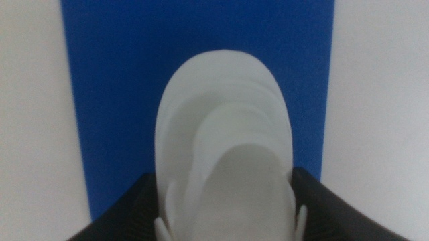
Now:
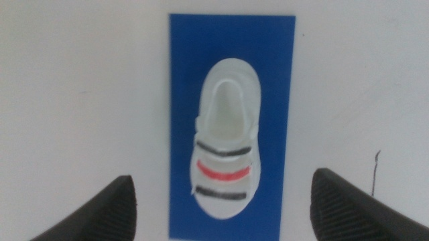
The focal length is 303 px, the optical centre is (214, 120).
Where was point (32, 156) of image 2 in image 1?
out of view
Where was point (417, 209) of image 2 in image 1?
out of view
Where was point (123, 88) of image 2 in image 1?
out of view
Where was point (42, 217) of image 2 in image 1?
out of view
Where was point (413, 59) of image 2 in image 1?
out of view
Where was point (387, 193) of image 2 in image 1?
out of view
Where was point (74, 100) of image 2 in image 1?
out of view
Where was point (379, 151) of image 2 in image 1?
out of view
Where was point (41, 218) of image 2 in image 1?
out of view
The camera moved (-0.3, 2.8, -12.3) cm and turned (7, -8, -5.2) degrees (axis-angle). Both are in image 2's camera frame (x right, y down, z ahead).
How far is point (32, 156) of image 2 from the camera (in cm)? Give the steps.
Same point in image 1: out of view, so can't triangulate
Depth by eye ≈ 27.4 cm
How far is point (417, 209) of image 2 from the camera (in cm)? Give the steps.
Same point in image 1: out of view, so can't triangulate
Depth by eye ≈ 23.6 cm
